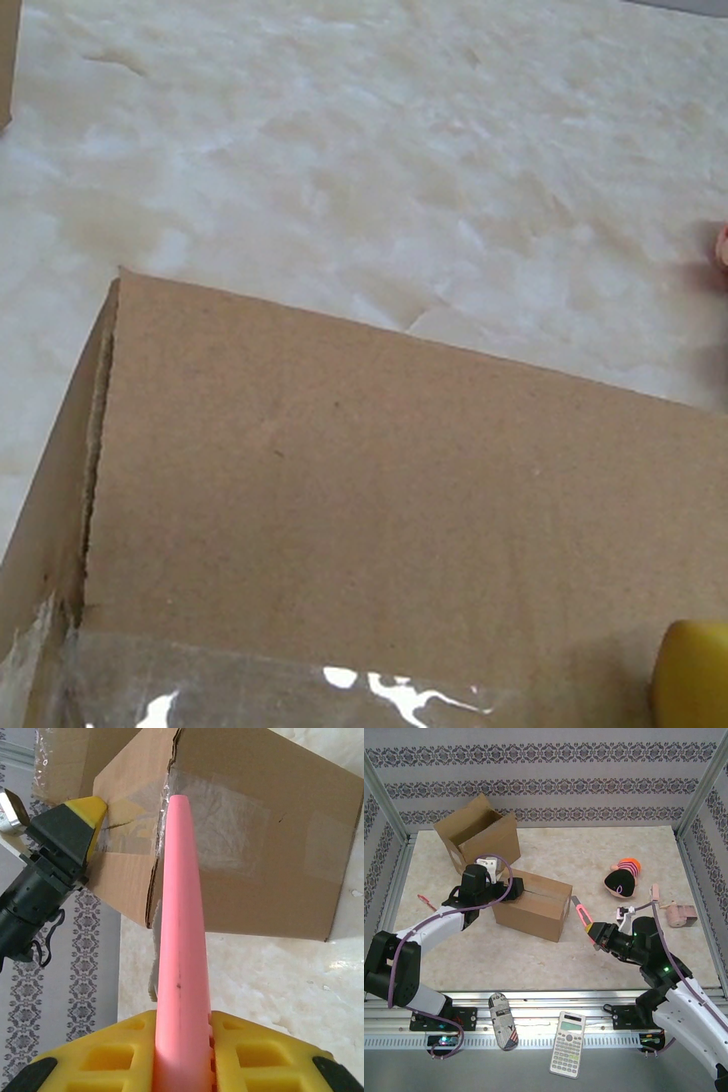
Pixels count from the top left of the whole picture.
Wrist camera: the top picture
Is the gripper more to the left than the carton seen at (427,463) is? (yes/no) yes
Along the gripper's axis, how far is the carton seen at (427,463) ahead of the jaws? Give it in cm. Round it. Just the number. 1
